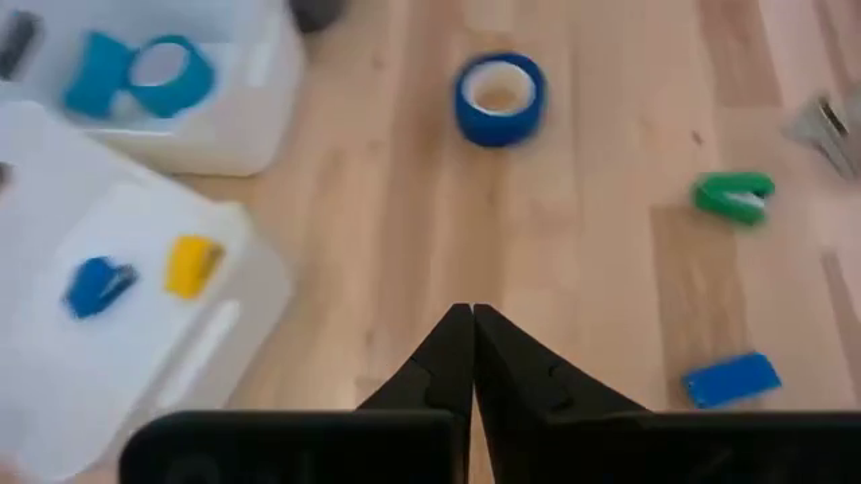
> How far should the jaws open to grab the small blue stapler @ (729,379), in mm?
20 millimetres
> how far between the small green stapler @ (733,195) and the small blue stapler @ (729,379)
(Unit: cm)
11 centimetres
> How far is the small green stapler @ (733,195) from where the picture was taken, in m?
0.25 metres
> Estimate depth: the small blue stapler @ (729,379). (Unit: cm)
21 centimetres
